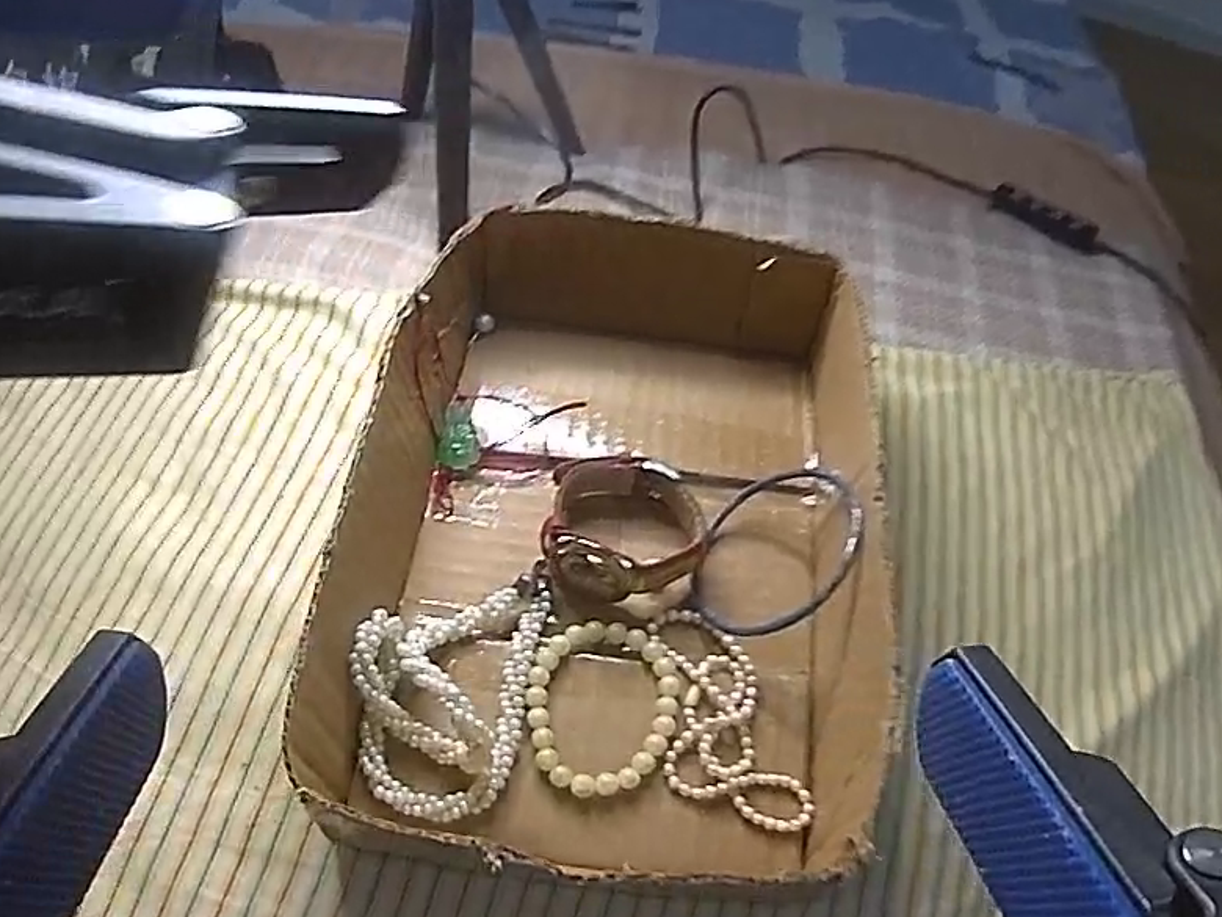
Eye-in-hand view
Operator: will need to grip the cardboard box, how wide is it
Robot: 18.5 centimetres
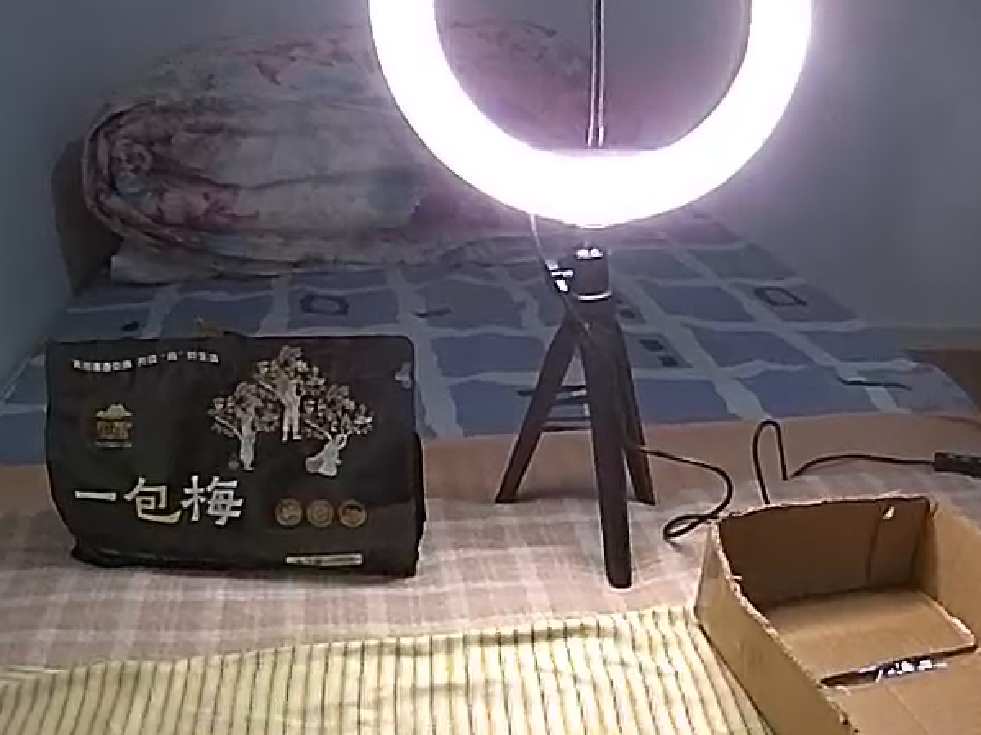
Operator: will need to grip the black bag, how wide is it
Robot: 14.5 centimetres
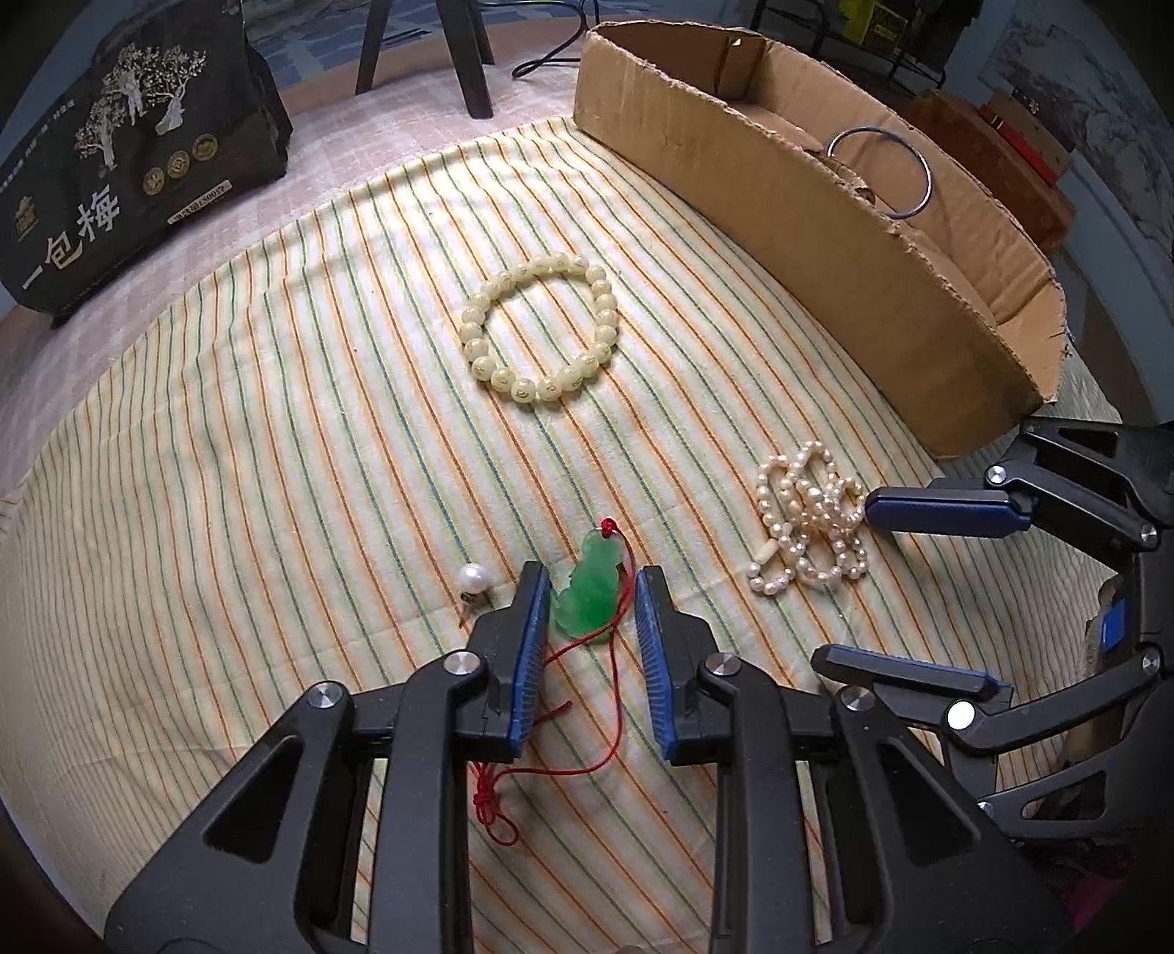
Operator: will need to grip the green jade pendant, how wide is it
Robot: 1.5 centimetres
